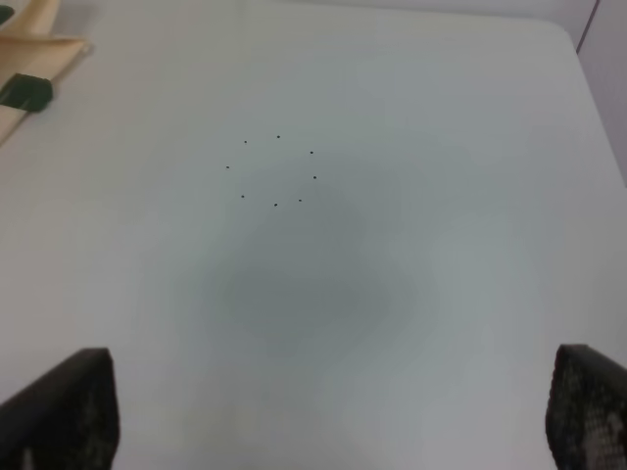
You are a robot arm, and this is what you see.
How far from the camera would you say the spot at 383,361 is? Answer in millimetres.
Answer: Somewhere near 406 millimetres.
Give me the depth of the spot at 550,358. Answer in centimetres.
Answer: Depth: 41.4 centimetres.
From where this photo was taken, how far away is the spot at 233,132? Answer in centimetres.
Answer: Around 55.1 centimetres.
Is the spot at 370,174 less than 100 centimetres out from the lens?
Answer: yep
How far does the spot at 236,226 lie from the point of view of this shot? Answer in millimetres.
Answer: About 478 millimetres.
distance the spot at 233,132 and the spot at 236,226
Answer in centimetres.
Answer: That's roughly 11.5 centimetres.
